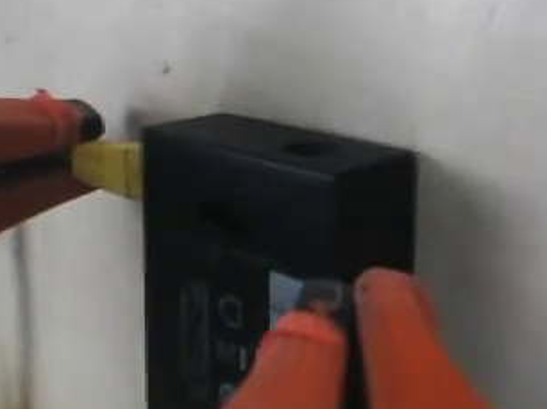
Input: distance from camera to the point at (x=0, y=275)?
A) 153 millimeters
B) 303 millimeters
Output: B)
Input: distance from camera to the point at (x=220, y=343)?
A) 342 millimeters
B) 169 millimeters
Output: B)
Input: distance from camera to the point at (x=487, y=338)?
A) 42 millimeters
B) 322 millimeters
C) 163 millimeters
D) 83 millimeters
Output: C)
